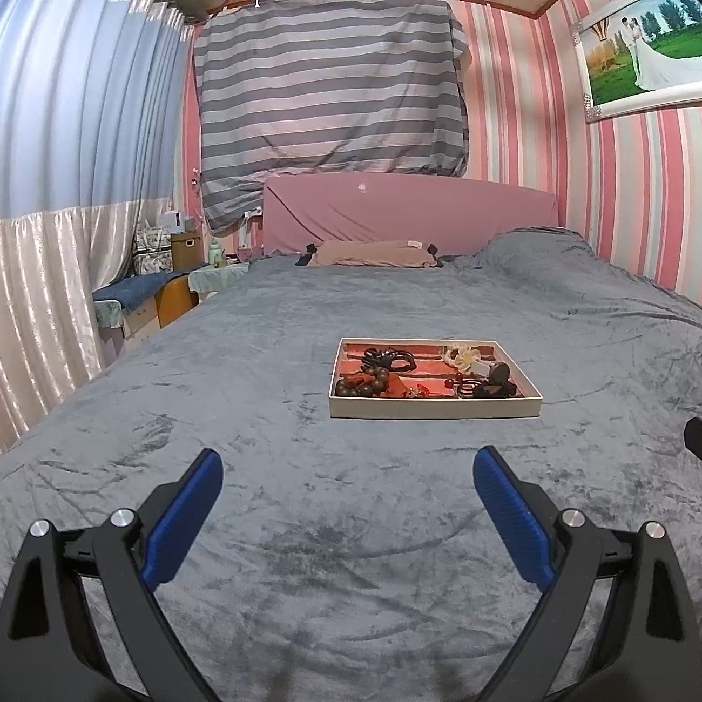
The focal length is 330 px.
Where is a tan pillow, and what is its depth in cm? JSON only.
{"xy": [372, 253], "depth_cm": 183.8}
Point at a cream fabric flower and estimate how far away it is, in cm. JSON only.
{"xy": [461, 357], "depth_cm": 61.3}
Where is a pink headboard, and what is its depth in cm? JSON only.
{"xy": [410, 216], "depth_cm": 192.5}
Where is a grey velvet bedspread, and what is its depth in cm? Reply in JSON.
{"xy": [291, 486], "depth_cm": 35.3}
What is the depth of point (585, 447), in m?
0.377
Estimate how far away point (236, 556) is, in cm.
25.8
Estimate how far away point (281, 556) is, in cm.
26.4
